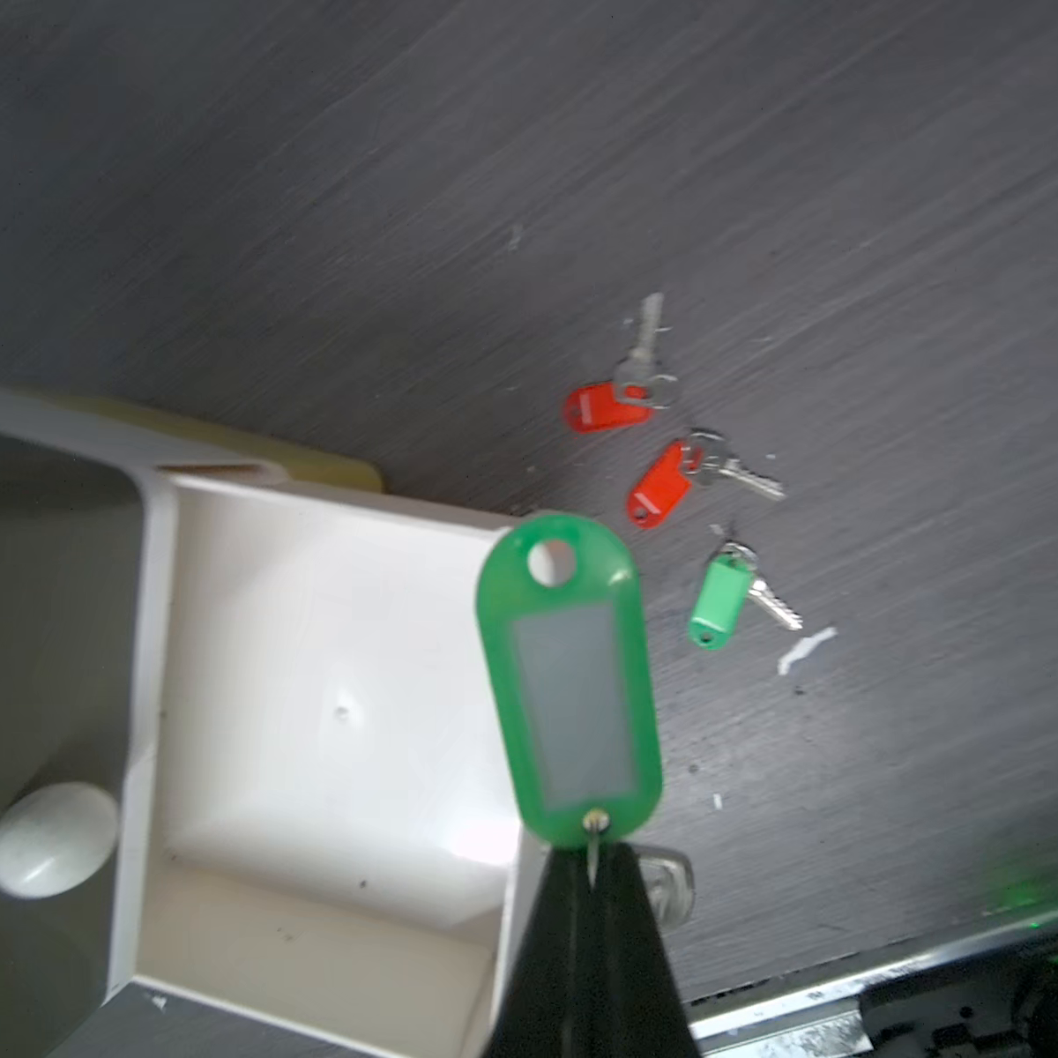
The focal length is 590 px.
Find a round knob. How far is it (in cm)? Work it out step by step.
Location: (55, 831)
Endpoints: (29, 794), (75, 886)
Span in the image = √((75 - 29)² + (886 - 794)²) = 103 px
Real span ≈ 2.9 cm
Depth = focal length · real span / span in the image = 590 · 2.9 / 103 = 16.6 cm
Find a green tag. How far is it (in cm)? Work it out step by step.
Location: (725, 585)
Endpoints: (702, 647), (736, 555)
Span in the image = √((736 - 702)² + (647 - 555)²) = 98 px
Real span ≈ 4.9 cm
Depth = focal length · real span / span in the image = 590 · 4.9 / 98 = 29.5 cm
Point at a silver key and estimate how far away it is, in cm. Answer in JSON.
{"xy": [707, 457], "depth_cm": 30.2}
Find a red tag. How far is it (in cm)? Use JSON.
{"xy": [595, 413], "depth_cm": 31.1}
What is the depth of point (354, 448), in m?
0.34
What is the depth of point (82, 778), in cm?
18.4
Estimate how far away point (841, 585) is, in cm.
29.7
